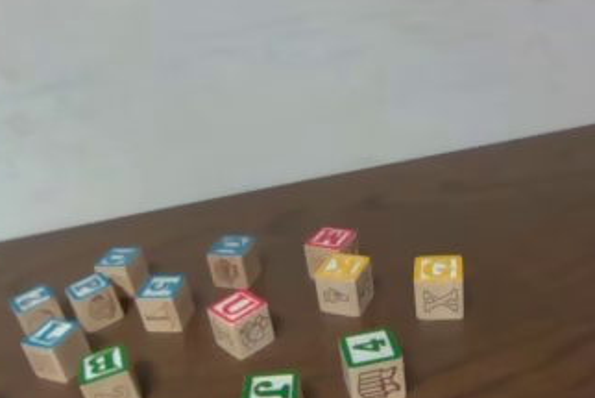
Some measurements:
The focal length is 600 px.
the blue-lettered cube at pixel x=56, y=347 how wide
Report lengths in centimetres. A rough figure will do. Tell me briefly. Answer: It's about 4 centimeters across.
Wider than 2.1 centimeters? I mean the yellow-faced cube at pixel x=342, y=278. Answer: Yes
how far is it the blue-lettered cube at pixel x=56, y=347 to the yellow-faced cube at pixel x=342, y=278
Report lengths in centimetres. A rough figure will do. Tell me briefly. Answer: About 19 centimeters.
Tell me the distance from the viewpoint to the blue-lettered cube at pixel x=56, y=347. Report lengths in centimetres. A rough figure will do. Tell me briefly. Answer: Looks like 39 centimeters.
